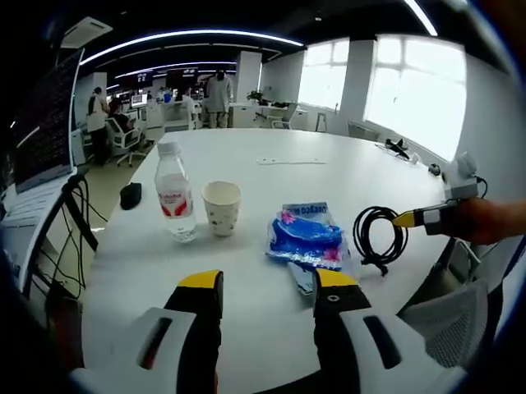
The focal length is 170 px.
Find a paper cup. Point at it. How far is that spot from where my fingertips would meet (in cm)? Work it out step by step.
Where the fingertips would meet: pixel (264, 262), depth ≈ 12.4 cm
Paper cup: pixel (220, 207), depth ≈ 25.7 cm
Ahead = object depth - fingertip depth = 25.7 - 12.4 = 13.3 cm
Right of the fingertips ≈ -7.0 cm
Down from the fingertips ≈ -3.3 cm
Total distance = sqrt(ahead^2 + right^2 + down^2) = sqrt(13.3^2 + (-7.0)^2 + (-3.3)^2) = 15.4 cm
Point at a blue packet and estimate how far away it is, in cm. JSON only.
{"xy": [306, 238], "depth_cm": 28.8}
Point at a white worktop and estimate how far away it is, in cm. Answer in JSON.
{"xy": [329, 176], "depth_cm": 58.1}
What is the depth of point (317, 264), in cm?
25.3
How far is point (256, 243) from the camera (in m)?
0.301
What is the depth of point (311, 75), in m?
3.770
